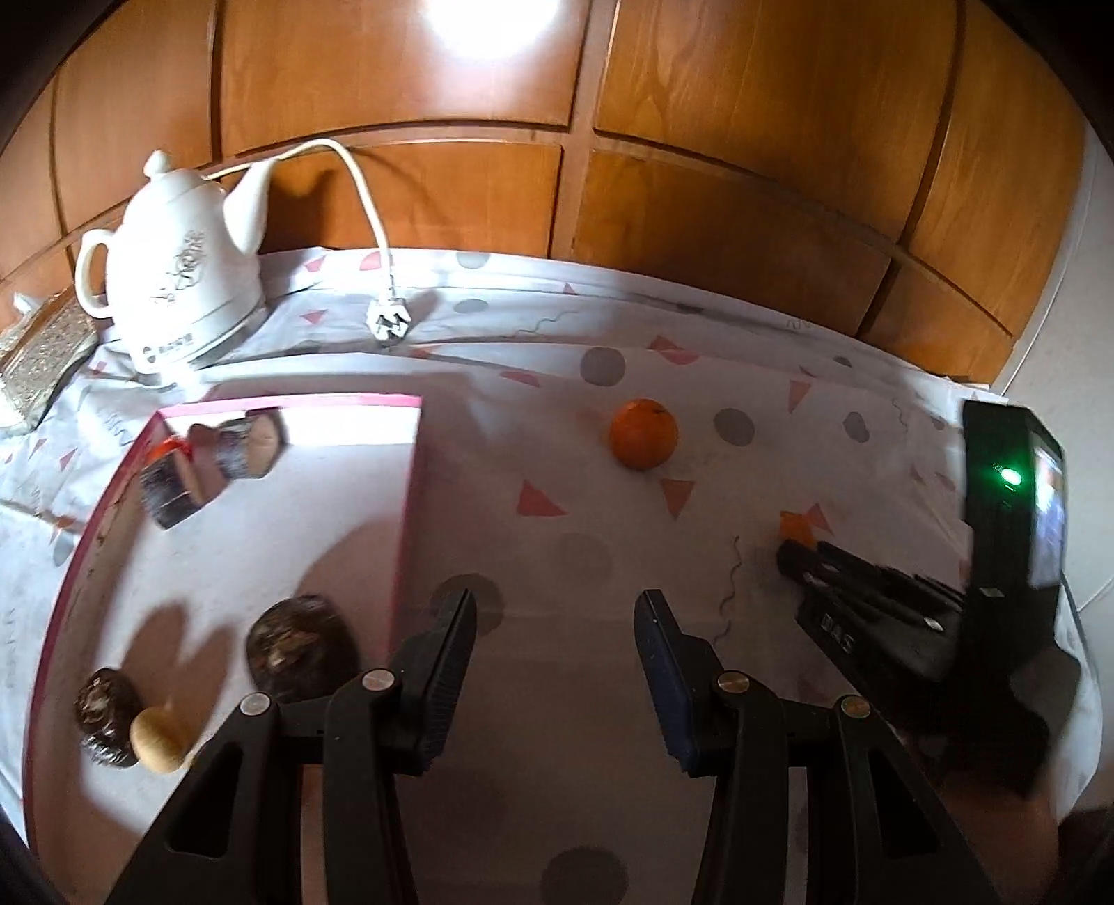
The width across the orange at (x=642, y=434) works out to four centimetres.
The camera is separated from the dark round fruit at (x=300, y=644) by eleven centimetres.
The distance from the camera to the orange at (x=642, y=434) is twenty-two centimetres.
